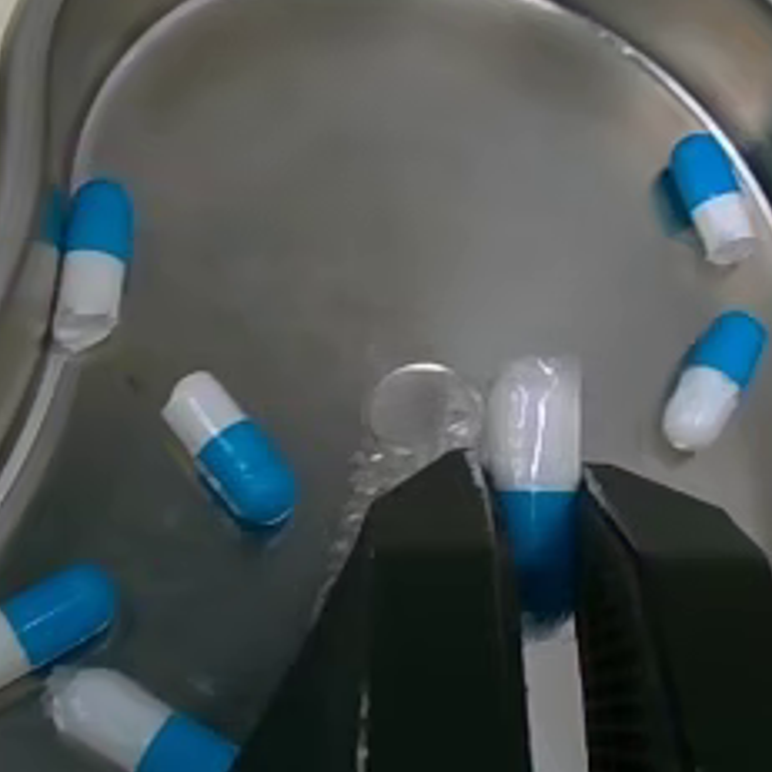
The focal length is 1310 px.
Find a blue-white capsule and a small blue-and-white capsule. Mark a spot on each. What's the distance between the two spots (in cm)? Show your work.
Blue-white capsule: pixel (720, 362), depth ≈ 16.4 cm
Small blue-and-white capsule: pixel (706, 182), depth ≈ 17.6 cm
Offset across the image ≈ 2.5 cm
Depth offset = 17.6 − 16.4 = 1.2 cm
Total distance = √(offset across the image² + depth offset²) = √(2.5² + 1.2²) = 2.8 cm
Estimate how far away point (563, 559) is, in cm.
10.0
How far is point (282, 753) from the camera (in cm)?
6.9
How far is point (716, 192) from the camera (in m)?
0.175
